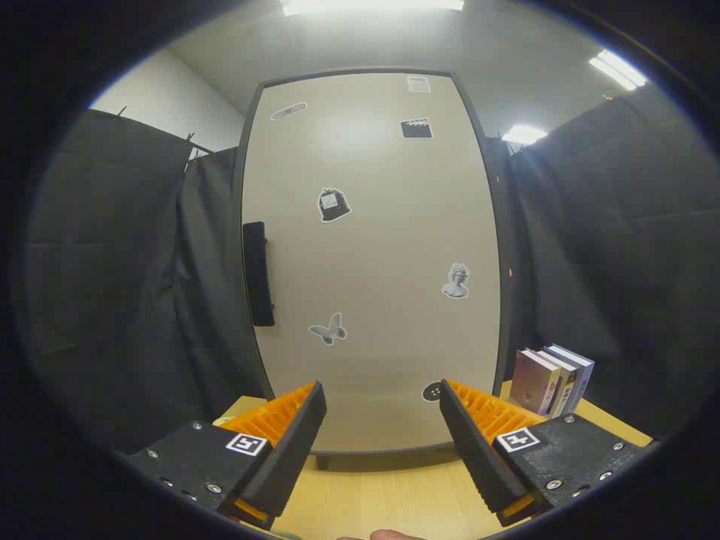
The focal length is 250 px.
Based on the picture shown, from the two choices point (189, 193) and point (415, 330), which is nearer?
point (415, 330)

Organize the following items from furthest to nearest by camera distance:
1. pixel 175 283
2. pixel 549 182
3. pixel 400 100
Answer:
pixel 175 283, pixel 549 182, pixel 400 100

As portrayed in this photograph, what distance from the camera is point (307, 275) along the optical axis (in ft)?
1.034

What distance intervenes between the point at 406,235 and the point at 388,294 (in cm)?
8.9

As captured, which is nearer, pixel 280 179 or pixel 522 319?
pixel 280 179

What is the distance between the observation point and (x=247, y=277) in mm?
315

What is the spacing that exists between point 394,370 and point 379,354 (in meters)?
0.038

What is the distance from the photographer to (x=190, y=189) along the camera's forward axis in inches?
46.26

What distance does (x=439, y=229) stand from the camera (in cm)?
29.9

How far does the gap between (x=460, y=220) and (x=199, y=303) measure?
1.258m

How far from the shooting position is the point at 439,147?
0.291m

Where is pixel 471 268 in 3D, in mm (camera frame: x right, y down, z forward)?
(145, -4, 299)

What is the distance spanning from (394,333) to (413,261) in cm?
11.1

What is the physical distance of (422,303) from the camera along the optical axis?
307 mm

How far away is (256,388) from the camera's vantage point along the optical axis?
1.041m

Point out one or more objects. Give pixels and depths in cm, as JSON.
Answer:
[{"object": "cabinet door", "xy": [371, 255], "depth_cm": 30.8}]

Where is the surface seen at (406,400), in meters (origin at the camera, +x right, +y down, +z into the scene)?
(0.066, 0.227, 0.318)

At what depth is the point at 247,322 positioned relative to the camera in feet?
1.059
